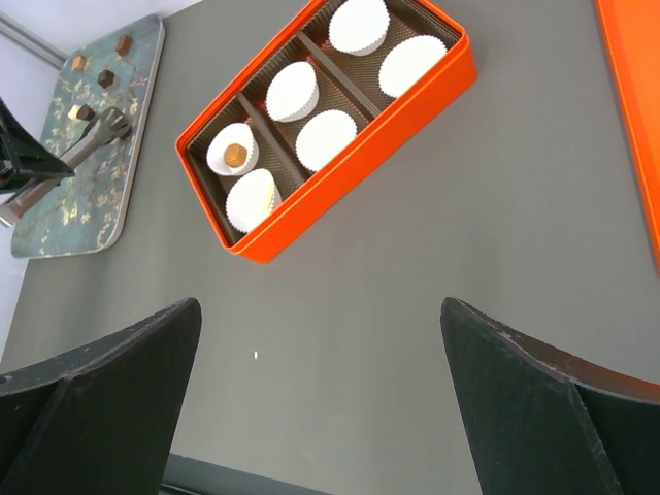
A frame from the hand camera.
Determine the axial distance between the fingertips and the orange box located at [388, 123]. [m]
0.264
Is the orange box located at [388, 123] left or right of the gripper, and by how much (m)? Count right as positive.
+0.061
